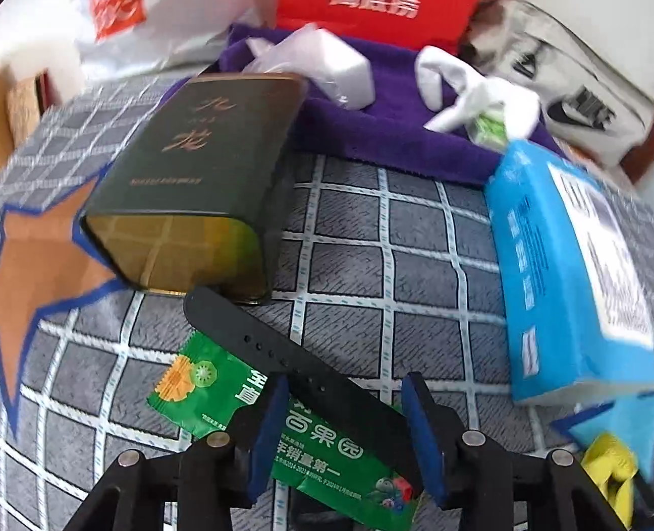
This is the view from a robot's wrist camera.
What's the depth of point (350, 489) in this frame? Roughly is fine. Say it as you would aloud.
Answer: ninety-nine millimetres
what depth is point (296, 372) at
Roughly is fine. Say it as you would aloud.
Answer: one hundred seventeen millimetres
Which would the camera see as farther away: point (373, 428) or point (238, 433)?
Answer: point (373, 428)
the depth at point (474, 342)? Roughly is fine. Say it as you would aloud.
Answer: one hundred forty-four millimetres
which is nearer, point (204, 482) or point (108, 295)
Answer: point (204, 482)
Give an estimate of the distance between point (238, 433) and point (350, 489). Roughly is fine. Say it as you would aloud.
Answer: fifty-nine millimetres
